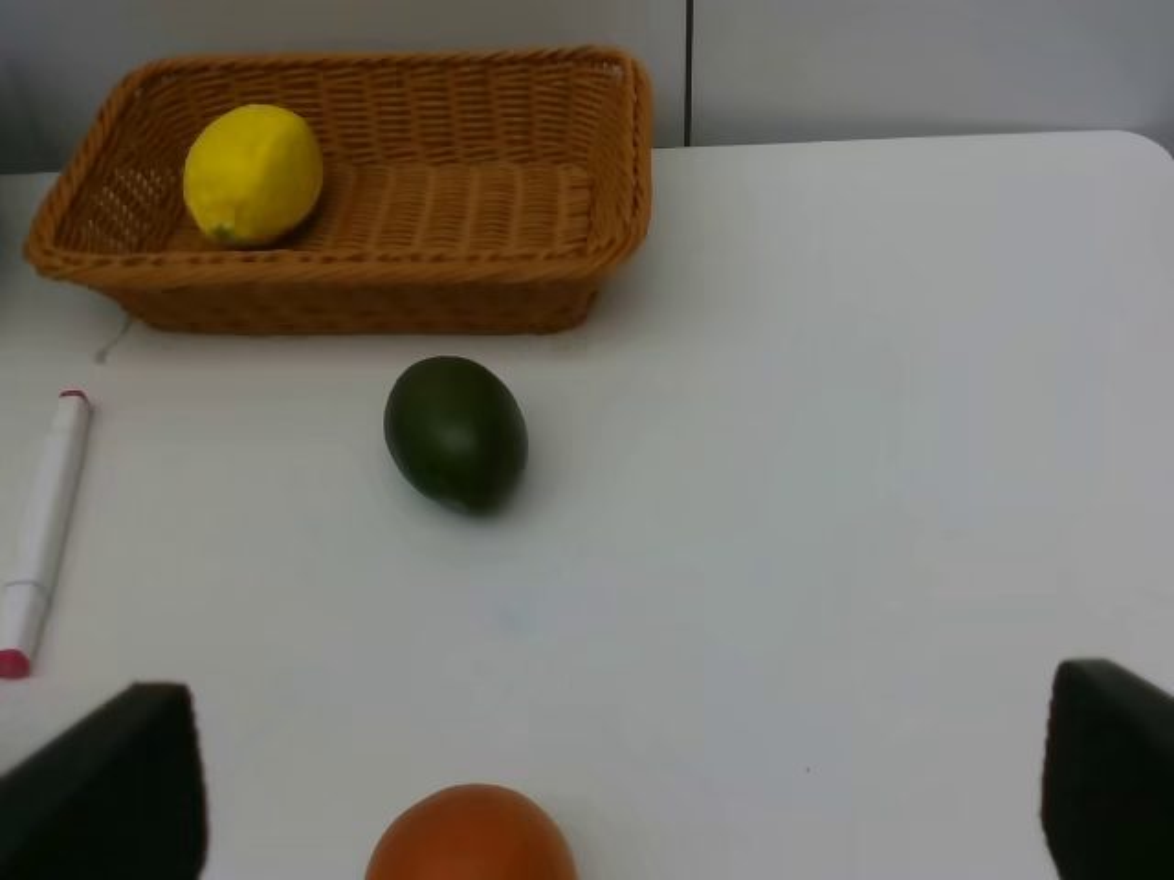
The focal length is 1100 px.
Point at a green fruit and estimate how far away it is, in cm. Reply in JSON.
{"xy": [455, 431], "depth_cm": 45.8}
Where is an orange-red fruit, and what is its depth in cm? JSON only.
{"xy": [474, 836], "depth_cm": 33.6}
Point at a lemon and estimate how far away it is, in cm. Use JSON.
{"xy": [254, 171], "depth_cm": 59.6}
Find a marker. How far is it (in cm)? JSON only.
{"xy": [43, 521], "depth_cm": 49.2}
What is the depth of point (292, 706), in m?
0.436
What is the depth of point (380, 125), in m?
0.707
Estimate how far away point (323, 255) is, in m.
0.525
